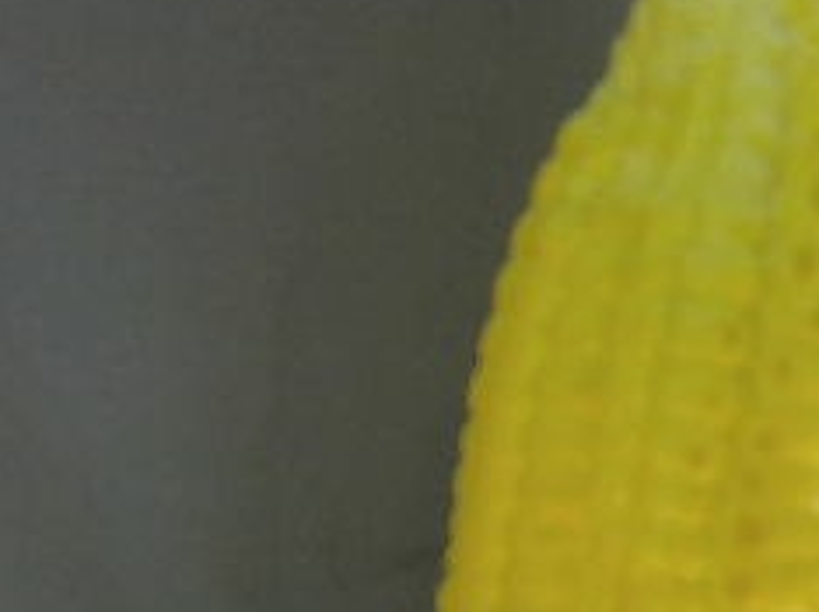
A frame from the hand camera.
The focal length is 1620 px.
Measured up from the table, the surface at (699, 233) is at 3 cm.
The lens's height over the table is 15 cm.
